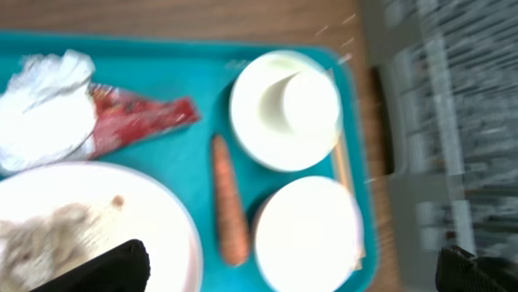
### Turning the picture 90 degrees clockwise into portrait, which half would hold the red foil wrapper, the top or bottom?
top

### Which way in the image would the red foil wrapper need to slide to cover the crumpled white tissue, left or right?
left

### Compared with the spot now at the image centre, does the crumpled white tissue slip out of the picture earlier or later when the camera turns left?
later

